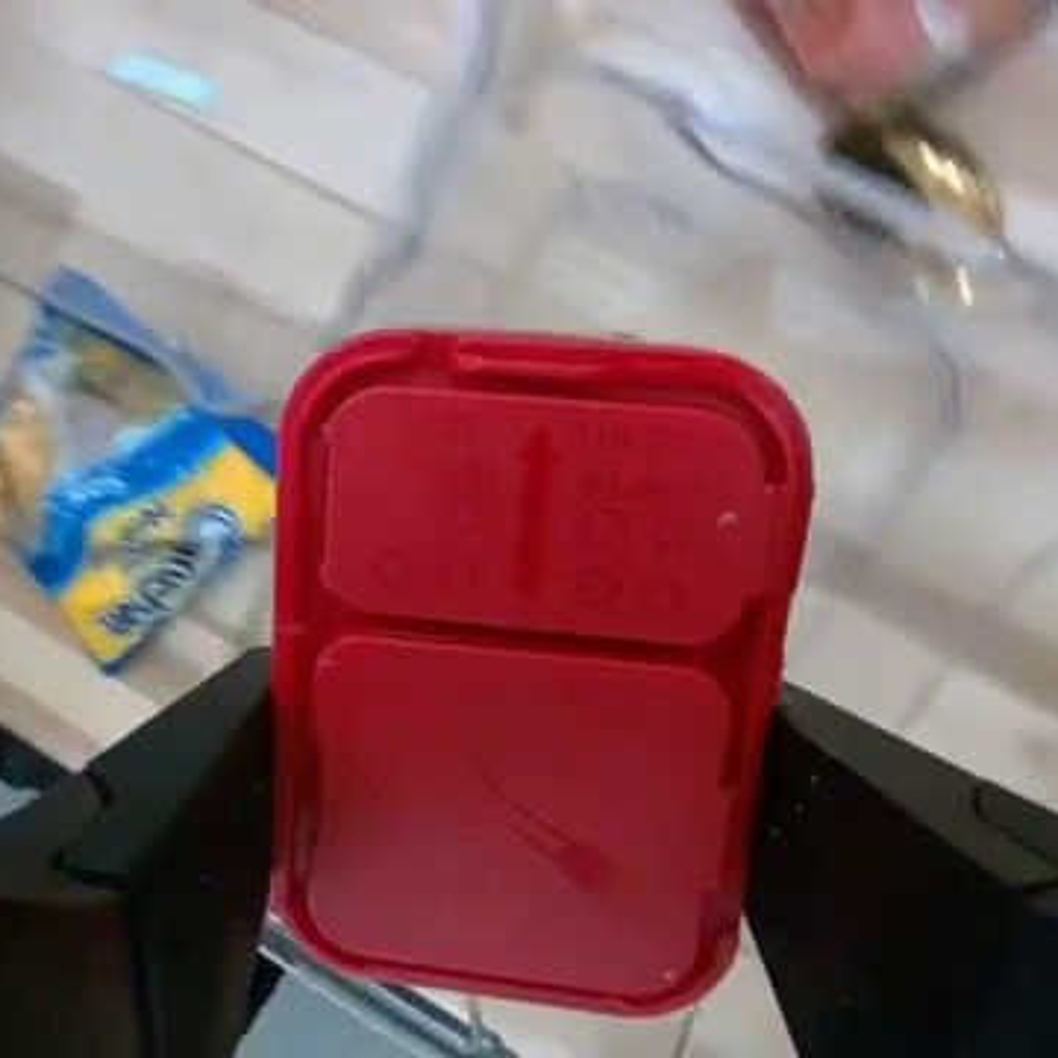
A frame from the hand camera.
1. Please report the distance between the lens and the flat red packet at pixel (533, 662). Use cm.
about 8.8 cm
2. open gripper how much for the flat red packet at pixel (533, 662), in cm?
about 4.7 cm
